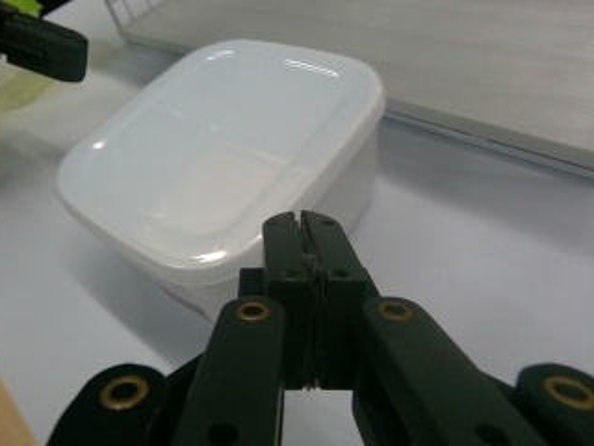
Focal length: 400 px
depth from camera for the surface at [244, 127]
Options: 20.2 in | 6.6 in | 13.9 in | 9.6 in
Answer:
6.6 in
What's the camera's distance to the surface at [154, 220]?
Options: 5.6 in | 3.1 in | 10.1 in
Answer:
5.6 in
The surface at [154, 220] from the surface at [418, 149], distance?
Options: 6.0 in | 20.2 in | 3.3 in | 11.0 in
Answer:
6.0 in
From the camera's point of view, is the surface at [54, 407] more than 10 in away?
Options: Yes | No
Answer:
No
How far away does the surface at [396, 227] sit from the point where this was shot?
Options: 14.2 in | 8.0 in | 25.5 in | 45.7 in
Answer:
8.0 in
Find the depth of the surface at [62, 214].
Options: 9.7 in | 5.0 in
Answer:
9.7 in
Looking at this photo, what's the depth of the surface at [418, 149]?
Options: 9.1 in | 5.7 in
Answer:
9.1 in
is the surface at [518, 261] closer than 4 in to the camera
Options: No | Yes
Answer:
No
